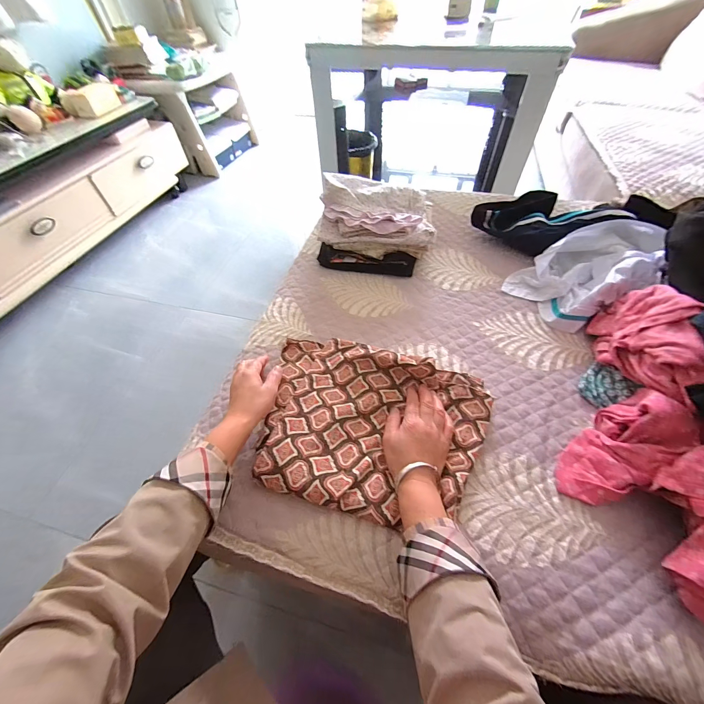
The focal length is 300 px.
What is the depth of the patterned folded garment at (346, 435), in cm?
45.5
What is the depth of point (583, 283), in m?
0.554
